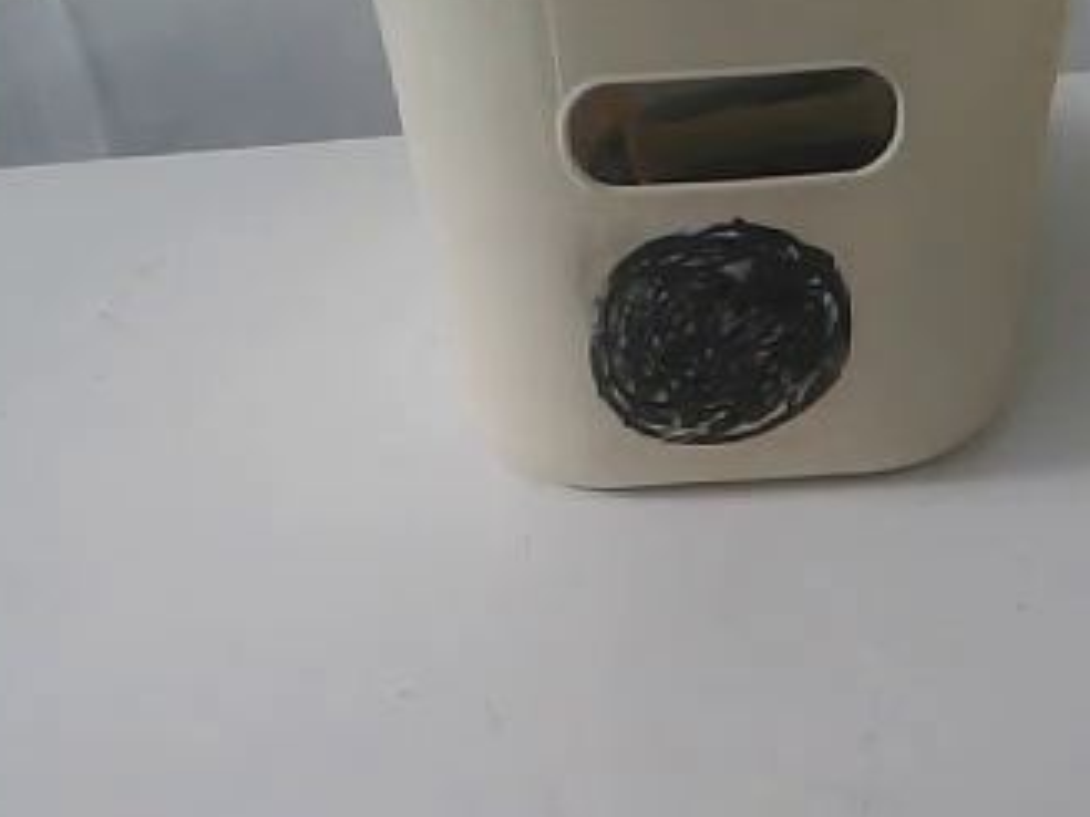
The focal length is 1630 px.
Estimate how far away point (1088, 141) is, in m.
0.606
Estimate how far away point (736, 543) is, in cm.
40.6
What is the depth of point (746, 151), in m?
0.376
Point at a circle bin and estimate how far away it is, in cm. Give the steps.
Position in the image: (729, 220)
Opposite edges: (427, 205), (1038, 205)
Apparent span = 1038 - 427 = 611 px
True span ≈ 14.0 cm
Depth = focal length * true span / apparent span = 1630 * 14.0 / 611 = 37.3 cm
